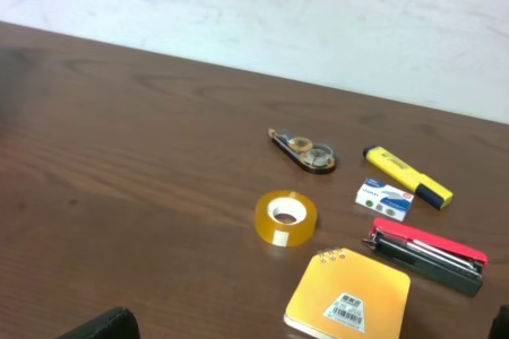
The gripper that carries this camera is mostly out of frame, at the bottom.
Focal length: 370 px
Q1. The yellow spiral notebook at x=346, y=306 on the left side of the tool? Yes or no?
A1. No

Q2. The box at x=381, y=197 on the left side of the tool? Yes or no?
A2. No

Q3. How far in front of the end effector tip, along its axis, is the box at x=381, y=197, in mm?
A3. I'd say 265 mm.

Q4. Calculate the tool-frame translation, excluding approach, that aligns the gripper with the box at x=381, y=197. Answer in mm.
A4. It's 71 mm right and 77 mm down.

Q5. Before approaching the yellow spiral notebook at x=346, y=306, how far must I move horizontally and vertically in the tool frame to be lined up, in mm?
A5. Shift 27 mm right and 108 mm down.

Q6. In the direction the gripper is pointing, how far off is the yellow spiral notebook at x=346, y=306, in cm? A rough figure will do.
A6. Around 14 cm forward.

